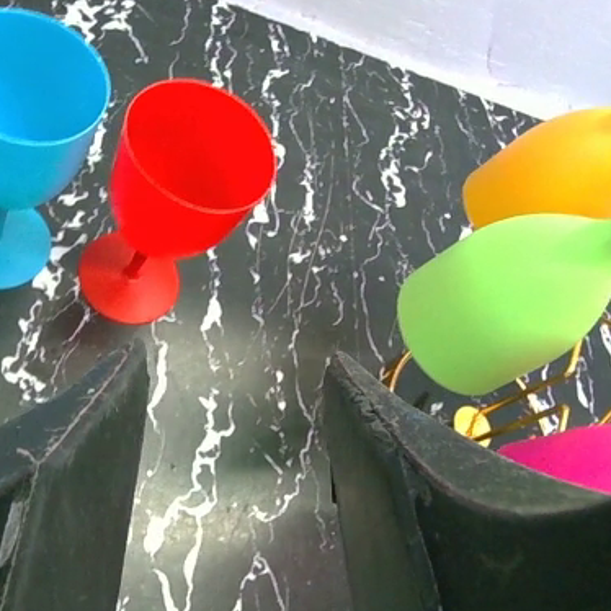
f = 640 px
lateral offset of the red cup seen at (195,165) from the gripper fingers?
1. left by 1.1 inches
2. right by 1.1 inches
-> 1
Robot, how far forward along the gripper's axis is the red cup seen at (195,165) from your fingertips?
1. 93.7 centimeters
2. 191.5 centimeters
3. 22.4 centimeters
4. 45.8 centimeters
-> 3
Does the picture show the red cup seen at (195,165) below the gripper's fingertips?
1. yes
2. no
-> 2
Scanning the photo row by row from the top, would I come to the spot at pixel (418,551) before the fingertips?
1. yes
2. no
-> 2
